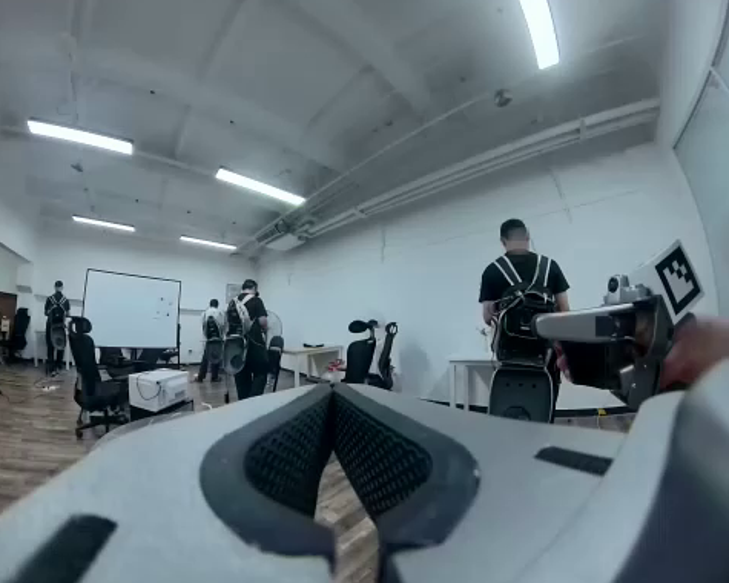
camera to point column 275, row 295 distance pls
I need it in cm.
558.8 centimeters
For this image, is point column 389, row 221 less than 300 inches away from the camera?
yes
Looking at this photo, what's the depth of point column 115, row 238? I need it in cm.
331.4 centimeters
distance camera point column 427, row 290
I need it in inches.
125.3 inches
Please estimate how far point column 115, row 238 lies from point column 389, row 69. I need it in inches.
243.6 inches
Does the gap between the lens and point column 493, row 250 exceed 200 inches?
no
